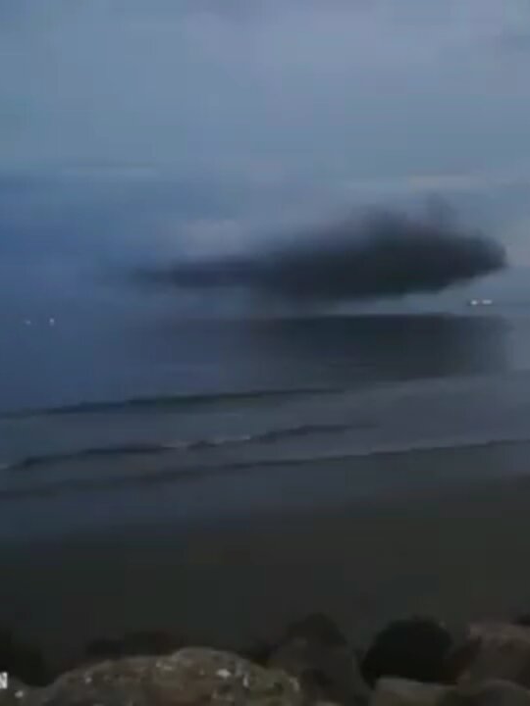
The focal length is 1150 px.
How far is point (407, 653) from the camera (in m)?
2.492
